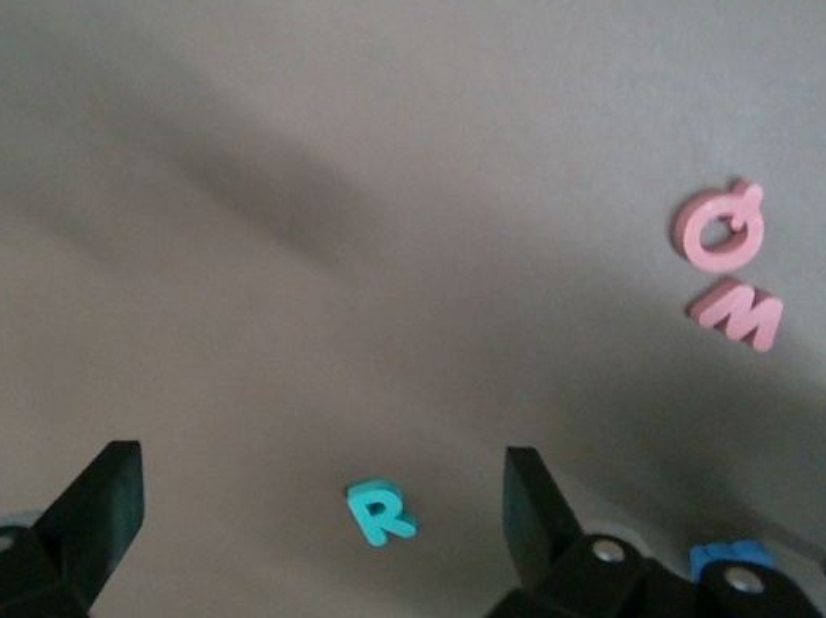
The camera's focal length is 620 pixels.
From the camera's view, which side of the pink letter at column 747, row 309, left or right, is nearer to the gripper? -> left
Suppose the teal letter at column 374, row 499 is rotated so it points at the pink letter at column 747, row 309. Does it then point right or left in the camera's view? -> right
